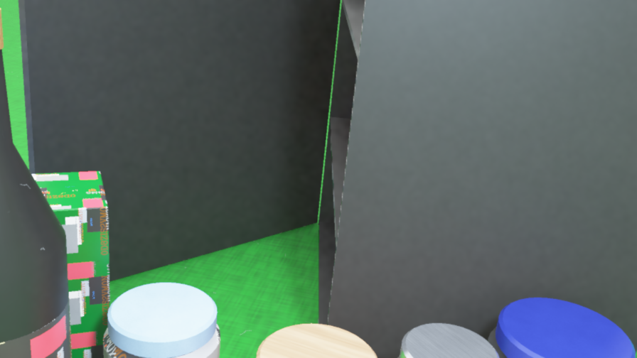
Of point (x=316, y=354) and point (x=563, y=161), which has the smaller depth? -> Point (x=316, y=354).
Of point (x=124, y=343) and point (x=101, y=329), which has the smaller depth? -> Point (x=124, y=343).
Of point (x=166, y=325) and point (x=264, y=66), which has the smaller depth? -> Point (x=166, y=325).
Find the distance between point (x=316, y=354) and point (x=101, y=329). -> Roughly 16.8 cm.
How far are point (x=563, y=161) and point (x=166, y=325) from each other? -> Roughly 27.5 cm.
I'd like the distance from the camera to point (x=12, y=9). -> Roughly 213.1 cm.
